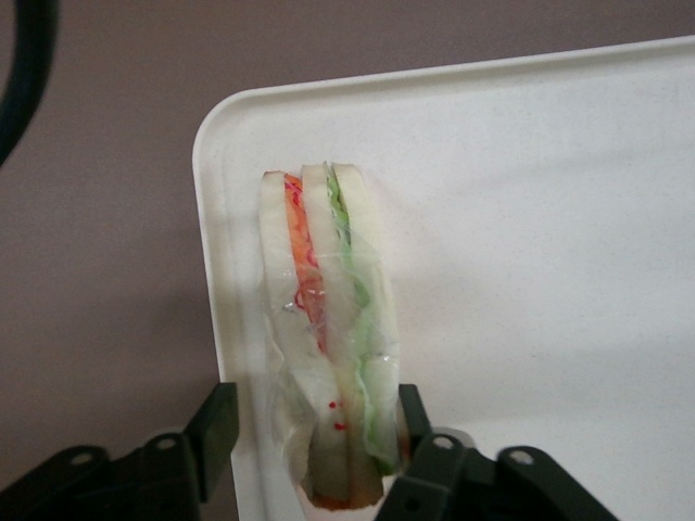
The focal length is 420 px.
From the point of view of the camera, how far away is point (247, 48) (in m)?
0.213

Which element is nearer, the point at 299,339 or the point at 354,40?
the point at 299,339

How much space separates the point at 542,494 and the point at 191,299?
19.2 cm

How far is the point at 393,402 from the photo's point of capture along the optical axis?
13.9 centimetres

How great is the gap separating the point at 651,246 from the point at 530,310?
65mm

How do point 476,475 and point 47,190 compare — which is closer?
point 476,475

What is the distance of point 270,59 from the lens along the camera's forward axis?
0.696ft

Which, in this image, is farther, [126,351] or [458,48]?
[126,351]

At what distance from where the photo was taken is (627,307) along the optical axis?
0.209 meters

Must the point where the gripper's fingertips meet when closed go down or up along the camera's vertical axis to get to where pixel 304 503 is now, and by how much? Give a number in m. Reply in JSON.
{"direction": "down", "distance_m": 0.034}

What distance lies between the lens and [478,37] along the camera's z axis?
20.2 cm

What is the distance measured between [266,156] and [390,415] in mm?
141

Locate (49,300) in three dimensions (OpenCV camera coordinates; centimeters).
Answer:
(-17.1, 1.9, 23.8)

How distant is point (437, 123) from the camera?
0.679 ft

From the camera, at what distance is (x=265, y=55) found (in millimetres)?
212

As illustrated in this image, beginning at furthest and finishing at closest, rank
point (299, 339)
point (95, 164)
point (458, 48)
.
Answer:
point (95, 164) > point (458, 48) > point (299, 339)

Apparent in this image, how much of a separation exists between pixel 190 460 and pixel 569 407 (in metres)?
0.191

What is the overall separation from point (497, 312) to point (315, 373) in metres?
0.115

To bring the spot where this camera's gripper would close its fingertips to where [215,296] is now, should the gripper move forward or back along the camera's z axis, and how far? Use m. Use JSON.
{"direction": "forward", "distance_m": 0.057}

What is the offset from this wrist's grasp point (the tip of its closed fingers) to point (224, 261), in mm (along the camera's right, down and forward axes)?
(-54, -55, 58)

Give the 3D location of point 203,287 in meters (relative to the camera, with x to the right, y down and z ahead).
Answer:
(-0.080, 0.011, 0.229)

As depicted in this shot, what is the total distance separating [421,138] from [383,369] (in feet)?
0.400

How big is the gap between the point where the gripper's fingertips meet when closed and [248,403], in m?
0.083

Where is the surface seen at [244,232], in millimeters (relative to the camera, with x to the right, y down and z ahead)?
(-55, -17, 219)

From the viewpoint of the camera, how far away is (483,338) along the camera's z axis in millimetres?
216

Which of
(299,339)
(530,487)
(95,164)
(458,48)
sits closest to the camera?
(530,487)

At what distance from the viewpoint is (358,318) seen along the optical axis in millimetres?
142
